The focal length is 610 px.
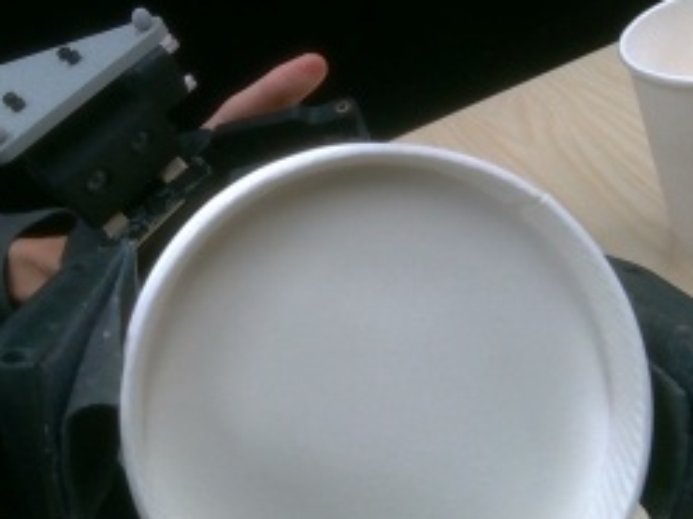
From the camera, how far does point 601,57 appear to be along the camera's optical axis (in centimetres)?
46.8

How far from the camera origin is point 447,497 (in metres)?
0.08

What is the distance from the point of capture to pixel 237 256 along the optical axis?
0.259ft

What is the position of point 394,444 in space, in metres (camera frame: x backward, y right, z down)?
(-0.082, 0.006, 0.024)

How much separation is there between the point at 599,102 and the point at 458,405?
399mm

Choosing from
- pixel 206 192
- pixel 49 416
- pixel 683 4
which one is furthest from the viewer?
pixel 683 4

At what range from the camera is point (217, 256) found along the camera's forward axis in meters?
0.08

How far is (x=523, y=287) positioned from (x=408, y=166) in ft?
0.07

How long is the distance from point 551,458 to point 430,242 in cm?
3.2

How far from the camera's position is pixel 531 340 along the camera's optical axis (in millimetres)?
84

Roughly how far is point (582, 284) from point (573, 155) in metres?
0.34

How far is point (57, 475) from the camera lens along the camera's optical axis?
0.07 m

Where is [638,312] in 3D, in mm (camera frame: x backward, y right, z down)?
(-87, 39, 7)

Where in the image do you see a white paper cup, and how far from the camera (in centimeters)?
(380, 368), 8.3 centimeters

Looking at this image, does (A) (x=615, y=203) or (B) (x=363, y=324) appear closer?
(B) (x=363, y=324)

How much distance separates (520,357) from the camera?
0.276 ft

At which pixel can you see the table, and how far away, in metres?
[593, 144], 0.398 metres

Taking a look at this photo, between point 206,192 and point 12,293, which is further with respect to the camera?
point 12,293

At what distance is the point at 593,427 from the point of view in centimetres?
8.3
